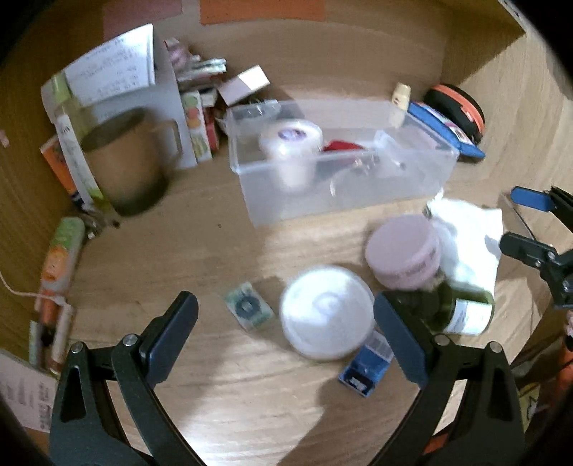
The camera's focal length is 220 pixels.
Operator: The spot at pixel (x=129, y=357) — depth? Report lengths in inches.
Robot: 2.1 inches
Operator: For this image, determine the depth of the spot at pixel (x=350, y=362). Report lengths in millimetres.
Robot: 128 millimetres
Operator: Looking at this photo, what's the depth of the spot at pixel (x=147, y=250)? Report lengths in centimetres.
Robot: 19.7 centimetres
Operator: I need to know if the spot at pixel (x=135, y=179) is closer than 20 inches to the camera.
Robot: yep
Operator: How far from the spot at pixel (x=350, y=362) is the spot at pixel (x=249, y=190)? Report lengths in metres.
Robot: 0.153 metres
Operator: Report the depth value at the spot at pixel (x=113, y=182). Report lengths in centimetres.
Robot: 18.4 centimetres
